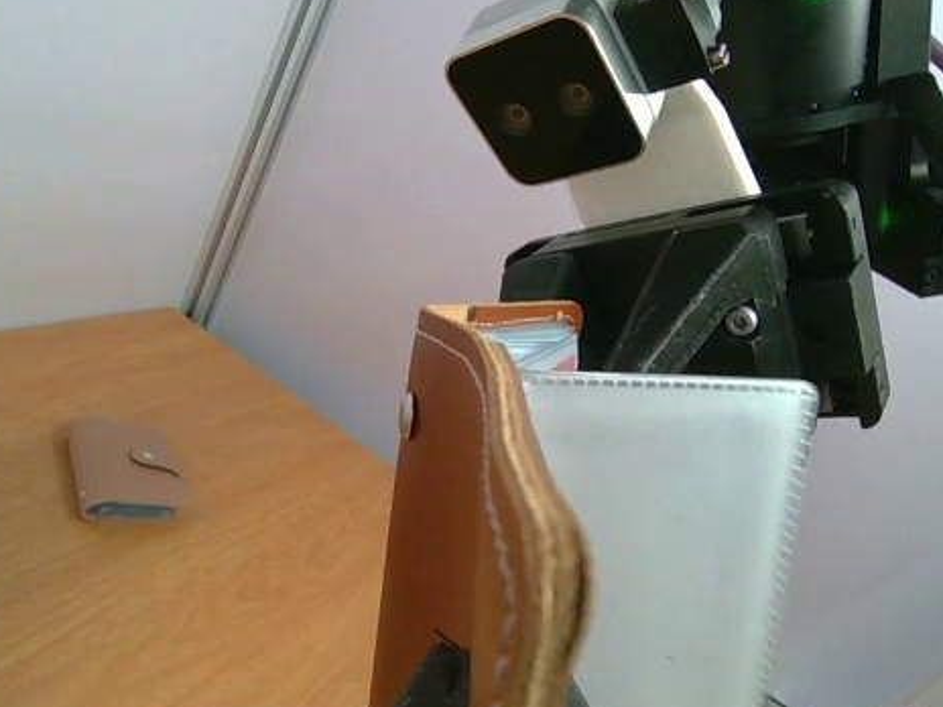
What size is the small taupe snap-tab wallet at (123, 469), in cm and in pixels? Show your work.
Physical size ≈ 8.0 cm
Edge pixels: (74, 469), (181, 469)
Apparent size = 181 - 74 = 107 px
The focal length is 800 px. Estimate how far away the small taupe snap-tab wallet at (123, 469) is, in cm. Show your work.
Distance from the camera = focal length * physical size / apparent size = 800 * 8.0 / 107 = 59.8 cm
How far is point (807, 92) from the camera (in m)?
0.240
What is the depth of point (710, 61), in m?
0.182
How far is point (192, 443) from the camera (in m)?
0.721
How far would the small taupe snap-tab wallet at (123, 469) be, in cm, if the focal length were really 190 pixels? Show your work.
Distance from the camera = focal length * physical size / apparent size = 190 * 8.0 / 107 = 14.2 cm
